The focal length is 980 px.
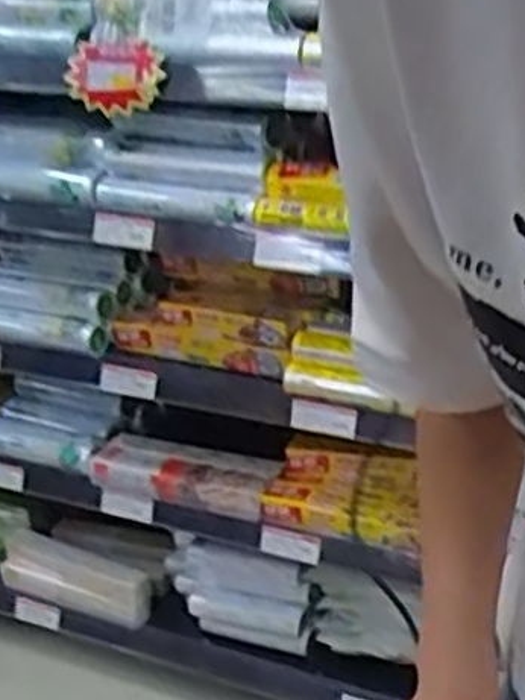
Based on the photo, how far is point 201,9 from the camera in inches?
48.41

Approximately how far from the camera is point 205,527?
1.591 m

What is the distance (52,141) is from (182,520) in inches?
23.82

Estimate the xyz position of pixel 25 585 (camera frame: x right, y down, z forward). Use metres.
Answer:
(-0.448, 0.446, 1.878)

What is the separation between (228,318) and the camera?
1.429 meters

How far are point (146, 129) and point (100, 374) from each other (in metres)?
0.370

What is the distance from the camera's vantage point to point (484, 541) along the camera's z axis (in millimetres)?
534

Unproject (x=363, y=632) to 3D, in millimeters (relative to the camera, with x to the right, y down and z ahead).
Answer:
(165, 462, 1586)

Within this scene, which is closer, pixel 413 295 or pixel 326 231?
pixel 413 295

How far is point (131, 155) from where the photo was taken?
1.401 meters

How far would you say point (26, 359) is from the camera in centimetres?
161.7

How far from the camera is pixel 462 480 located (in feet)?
1.773

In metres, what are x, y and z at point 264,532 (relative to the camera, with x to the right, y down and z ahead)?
(0.004, 0.272, 1.459)

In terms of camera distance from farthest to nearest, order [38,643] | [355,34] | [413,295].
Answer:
[38,643] → [413,295] → [355,34]

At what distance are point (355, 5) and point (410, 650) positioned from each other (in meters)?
1.404

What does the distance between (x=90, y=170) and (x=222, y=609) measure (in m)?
0.763

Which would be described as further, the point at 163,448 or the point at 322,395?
the point at 163,448

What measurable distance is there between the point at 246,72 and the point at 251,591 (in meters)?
0.851

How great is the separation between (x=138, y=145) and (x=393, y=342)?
1.030m

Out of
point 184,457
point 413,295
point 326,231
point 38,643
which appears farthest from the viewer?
point 38,643

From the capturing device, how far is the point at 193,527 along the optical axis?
5.191 feet

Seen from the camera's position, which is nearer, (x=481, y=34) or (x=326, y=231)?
(x=481, y=34)

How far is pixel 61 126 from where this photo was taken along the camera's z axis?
4.814ft
